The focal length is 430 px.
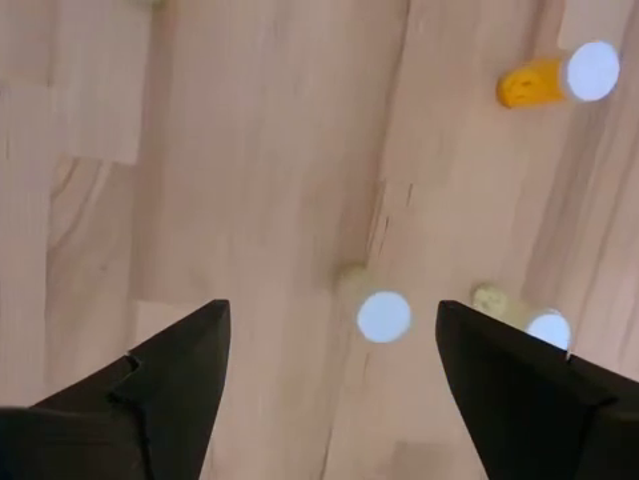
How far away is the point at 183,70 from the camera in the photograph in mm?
225

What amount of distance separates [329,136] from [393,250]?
0.256 feet

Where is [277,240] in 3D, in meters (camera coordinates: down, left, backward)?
(0.000, 0.025, -0.252)

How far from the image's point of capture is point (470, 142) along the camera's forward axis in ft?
0.853

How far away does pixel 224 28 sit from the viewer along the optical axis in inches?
8.85

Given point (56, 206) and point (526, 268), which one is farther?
point (526, 268)

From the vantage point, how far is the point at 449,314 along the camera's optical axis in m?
0.102

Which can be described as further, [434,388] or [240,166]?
[434,388]

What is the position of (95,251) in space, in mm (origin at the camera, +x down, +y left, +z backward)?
(6, 125, -235)

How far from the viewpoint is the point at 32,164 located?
22.1 cm

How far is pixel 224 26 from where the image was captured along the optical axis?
0.225 meters

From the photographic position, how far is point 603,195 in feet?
0.924

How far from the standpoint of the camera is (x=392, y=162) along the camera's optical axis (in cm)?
25.4

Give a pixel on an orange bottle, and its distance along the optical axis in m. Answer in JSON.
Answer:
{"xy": [557, 78], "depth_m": 0.214}

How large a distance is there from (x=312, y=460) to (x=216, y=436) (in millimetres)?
66

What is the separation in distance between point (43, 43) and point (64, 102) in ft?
0.096

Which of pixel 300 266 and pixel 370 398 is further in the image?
pixel 370 398

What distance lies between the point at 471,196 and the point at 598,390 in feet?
0.702
